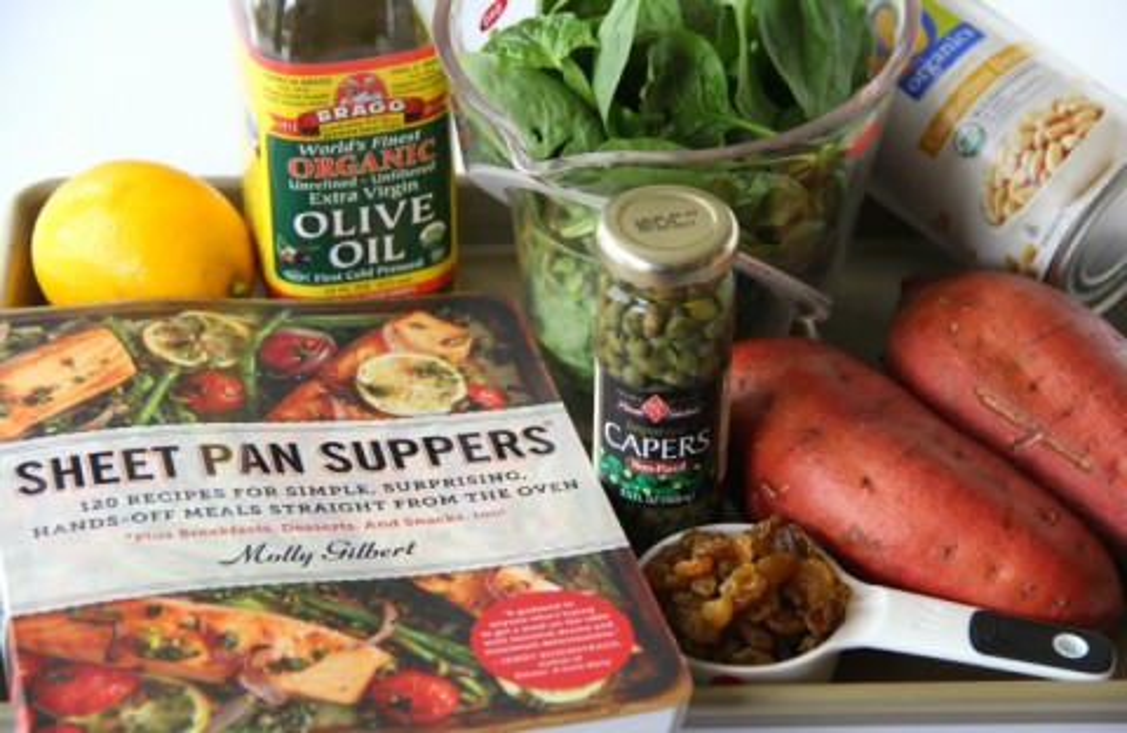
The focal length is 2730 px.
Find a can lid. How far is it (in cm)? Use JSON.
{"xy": [667, 236], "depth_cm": 85.0}
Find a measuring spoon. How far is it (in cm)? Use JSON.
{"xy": [928, 637], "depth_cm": 85.9}
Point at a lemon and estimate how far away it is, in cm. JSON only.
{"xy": [139, 238], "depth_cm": 95.8}
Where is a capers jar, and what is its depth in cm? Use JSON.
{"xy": [663, 355], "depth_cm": 86.5}
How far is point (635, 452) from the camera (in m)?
0.887
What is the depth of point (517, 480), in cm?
89.3
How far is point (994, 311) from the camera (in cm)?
94.5
